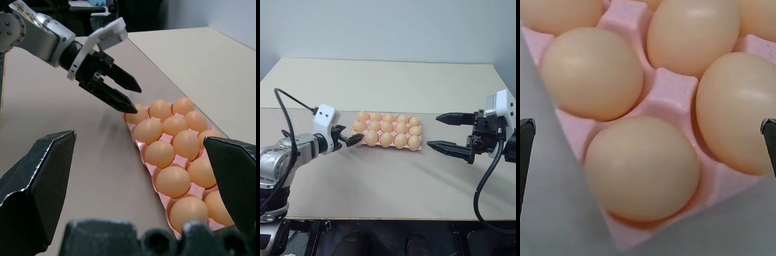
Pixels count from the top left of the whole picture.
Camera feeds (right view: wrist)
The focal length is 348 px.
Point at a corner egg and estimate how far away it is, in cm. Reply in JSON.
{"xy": [640, 168], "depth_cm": 12.1}
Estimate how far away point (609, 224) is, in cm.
13.0
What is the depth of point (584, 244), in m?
0.138
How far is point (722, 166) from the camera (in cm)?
13.8
